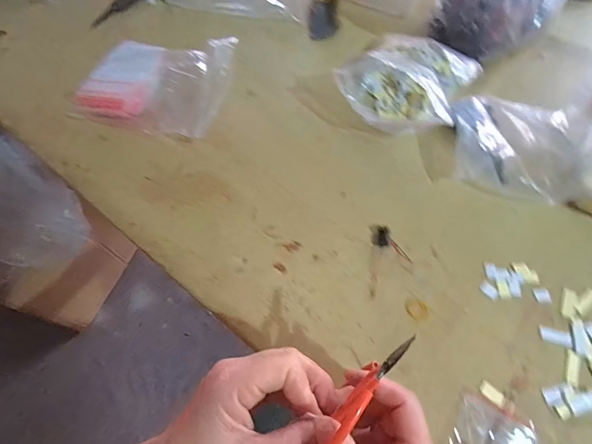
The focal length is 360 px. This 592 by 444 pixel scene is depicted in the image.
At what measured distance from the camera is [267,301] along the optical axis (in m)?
0.342

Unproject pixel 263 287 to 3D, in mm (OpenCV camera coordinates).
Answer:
(-31, 64, 349)

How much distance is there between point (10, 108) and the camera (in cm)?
46.8

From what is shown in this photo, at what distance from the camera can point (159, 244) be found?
369 mm

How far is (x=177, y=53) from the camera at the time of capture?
49.0cm

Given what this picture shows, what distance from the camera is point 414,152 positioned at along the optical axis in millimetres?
425

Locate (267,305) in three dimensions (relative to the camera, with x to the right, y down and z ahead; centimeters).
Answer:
(-2.7, 7.9, 34.1)

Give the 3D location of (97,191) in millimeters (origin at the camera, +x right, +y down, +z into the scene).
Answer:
(-218, -33, 399)

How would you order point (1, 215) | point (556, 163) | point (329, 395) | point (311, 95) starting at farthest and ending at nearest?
point (1, 215), point (311, 95), point (556, 163), point (329, 395)

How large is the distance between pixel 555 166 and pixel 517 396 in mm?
246

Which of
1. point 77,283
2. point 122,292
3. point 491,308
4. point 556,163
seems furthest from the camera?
point 122,292

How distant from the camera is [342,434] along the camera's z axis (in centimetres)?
20.6

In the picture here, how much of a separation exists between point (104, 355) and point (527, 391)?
1.095m

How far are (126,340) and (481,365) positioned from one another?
3.328ft

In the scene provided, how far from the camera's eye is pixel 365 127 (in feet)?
1.448

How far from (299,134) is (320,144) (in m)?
0.031

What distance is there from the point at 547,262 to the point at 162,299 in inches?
38.65

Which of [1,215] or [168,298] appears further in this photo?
[168,298]

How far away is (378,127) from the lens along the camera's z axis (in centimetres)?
44.1

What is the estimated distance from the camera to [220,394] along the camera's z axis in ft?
0.722

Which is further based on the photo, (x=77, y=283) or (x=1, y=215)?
(x=77, y=283)

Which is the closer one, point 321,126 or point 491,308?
point 491,308

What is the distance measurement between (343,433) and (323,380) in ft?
0.152
